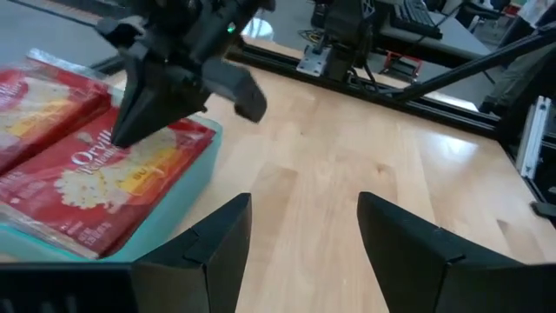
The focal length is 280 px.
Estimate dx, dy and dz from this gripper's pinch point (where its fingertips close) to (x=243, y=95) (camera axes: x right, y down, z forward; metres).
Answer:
(-0.036, -0.065, 0.091)

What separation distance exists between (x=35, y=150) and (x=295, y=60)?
19.87 inches

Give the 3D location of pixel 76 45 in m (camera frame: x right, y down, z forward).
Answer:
(-1.671, -0.934, 2.287)

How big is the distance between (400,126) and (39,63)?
21.69 inches

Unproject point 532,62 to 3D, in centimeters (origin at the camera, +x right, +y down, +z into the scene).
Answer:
(44.7, -17.2, 49.2)

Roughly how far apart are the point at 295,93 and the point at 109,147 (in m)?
0.37

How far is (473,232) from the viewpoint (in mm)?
357

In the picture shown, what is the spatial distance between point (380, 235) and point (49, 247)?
21.5 centimetres

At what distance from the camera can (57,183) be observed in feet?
0.72

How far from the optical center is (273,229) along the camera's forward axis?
0.30m

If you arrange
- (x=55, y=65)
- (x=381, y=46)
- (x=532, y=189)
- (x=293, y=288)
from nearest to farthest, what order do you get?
1. (x=293, y=288)
2. (x=55, y=65)
3. (x=532, y=189)
4. (x=381, y=46)

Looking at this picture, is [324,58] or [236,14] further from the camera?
[324,58]

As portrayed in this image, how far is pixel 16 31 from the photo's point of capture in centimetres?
227.1

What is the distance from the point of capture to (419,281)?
0.221ft

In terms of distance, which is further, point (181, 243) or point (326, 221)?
point (326, 221)

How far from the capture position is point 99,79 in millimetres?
328

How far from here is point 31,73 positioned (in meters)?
0.31

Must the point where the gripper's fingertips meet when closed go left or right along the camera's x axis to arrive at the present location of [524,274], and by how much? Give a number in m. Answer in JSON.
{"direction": "right", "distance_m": 0.026}

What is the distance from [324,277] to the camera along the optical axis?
271 millimetres

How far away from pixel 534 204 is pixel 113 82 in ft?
2.25

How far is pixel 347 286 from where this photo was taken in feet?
0.88

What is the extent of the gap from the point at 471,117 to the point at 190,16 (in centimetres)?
62.0

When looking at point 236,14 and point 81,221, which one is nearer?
point 81,221

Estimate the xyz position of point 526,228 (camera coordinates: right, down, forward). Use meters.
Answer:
(0.339, 0.095, 0.384)

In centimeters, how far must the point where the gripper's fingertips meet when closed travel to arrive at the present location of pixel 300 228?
21.0

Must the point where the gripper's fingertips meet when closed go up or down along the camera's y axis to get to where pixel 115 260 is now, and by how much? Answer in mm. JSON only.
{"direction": "down", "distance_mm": 50}

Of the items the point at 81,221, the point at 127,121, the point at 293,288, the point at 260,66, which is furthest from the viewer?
the point at 260,66
